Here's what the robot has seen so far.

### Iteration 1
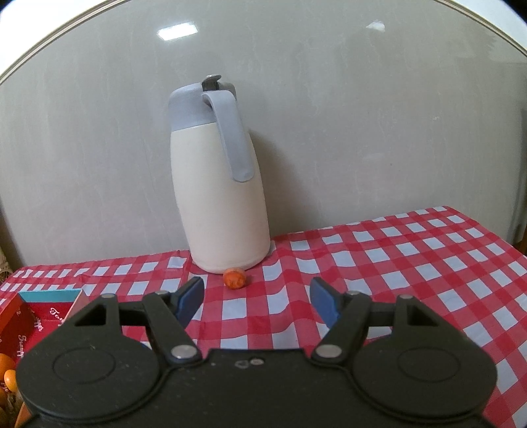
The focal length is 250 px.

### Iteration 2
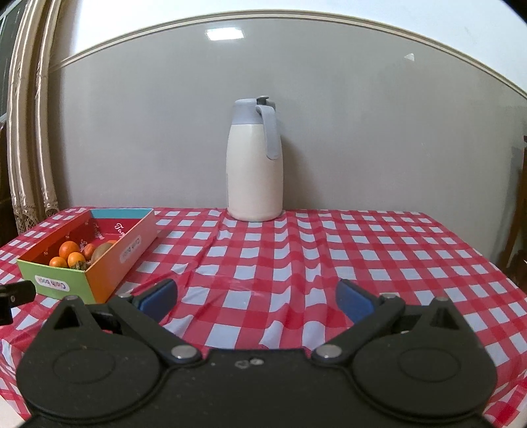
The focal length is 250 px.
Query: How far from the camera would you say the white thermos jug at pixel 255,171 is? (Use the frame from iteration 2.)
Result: 19.7 inches
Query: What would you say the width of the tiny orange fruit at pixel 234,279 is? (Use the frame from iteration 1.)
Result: 1.3 inches
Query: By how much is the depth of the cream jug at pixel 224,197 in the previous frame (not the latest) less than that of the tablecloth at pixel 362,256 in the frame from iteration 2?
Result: 3.0 inches
